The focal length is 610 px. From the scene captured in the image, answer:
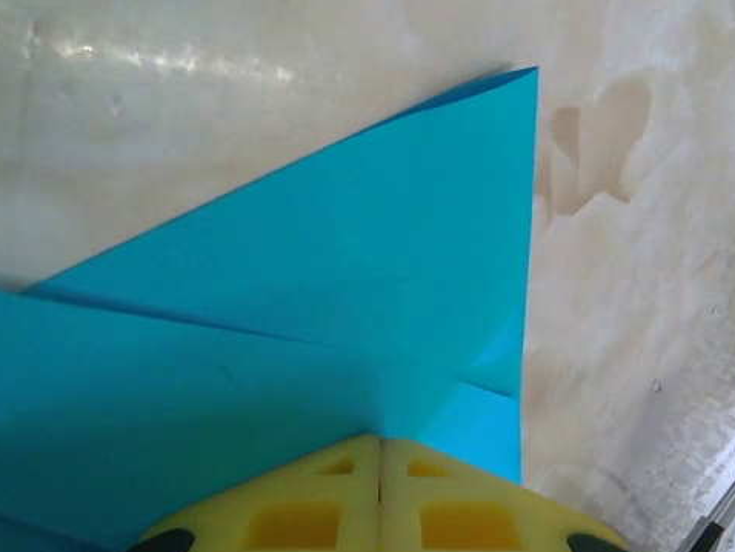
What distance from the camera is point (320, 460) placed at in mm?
83

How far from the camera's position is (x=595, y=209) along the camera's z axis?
123mm

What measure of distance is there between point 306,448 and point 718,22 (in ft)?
0.43

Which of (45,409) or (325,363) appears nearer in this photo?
(45,409)

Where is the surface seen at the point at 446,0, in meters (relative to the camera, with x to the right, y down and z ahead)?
(0.010, -0.033, 0.071)

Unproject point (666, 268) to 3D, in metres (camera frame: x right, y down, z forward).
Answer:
(0.086, -0.002, 0.172)

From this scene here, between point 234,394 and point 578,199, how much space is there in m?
0.08

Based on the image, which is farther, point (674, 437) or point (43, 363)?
point (674, 437)

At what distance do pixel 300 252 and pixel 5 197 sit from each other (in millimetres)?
30

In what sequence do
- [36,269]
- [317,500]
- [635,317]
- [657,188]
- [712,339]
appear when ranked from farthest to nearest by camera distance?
[712,339], [635,317], [657,188], [317,500], [36,269]

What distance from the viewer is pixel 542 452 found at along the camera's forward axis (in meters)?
0.15

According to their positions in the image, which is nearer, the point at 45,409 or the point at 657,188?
the point at 45,409

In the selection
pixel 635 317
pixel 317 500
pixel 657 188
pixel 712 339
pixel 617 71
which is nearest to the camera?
pixel 317 500

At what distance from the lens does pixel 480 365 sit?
0.10 metres

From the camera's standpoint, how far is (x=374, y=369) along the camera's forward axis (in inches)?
3.26

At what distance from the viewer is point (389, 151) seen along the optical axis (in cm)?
7.1

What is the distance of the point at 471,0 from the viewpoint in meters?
0.07

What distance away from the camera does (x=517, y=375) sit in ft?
0.36

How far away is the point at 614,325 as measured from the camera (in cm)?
15.6

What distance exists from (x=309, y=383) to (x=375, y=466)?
16 millimetres

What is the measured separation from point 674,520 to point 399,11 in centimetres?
37.7

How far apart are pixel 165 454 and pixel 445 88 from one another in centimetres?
5.4

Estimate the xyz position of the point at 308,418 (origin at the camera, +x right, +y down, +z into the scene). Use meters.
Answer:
(-0.007, 0.018, 0.077)
